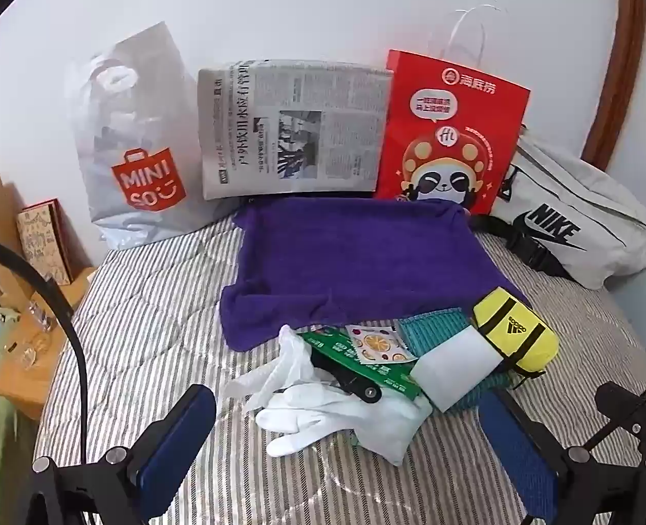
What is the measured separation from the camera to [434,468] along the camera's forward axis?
21.9cm

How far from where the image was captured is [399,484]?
0.689 ft

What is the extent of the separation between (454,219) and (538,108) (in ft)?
1.131

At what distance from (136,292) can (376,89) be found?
16.92 inches

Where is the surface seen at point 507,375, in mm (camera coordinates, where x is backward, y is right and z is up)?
(-288, 203, -121)

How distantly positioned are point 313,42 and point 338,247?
0.333m

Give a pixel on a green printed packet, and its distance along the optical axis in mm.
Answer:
[349,352], 288 mm

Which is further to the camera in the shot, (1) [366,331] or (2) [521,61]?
(2) [521,61]

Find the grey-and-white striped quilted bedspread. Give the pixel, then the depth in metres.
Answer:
[260,516], 0.186 metres

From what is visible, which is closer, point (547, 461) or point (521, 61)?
point (547, 461)

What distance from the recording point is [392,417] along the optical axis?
0.815 ft

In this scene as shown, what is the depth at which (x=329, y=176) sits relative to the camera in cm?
47.0

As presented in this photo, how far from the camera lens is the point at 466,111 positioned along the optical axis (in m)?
0.411

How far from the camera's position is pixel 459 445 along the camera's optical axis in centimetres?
23.4

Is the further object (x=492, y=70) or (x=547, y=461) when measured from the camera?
(x=492, y=70)

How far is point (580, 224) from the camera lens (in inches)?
15.67

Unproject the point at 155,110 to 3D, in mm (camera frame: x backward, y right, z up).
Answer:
(-294, -193, 178)

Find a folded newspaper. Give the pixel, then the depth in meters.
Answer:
[291, 127], 0.423 meters

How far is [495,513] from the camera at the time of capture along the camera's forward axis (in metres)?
0.178

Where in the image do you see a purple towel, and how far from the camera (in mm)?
(354, 260), 422 mm

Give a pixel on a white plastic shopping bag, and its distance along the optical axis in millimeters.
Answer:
(132, 147), 310 millimeters

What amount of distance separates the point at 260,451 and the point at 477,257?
0.375 m
